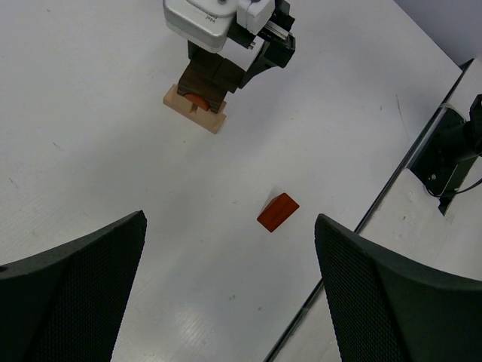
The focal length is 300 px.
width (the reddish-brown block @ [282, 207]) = 1.3 in
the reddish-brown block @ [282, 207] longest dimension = 2.2 in
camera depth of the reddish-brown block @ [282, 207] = 16.1 in
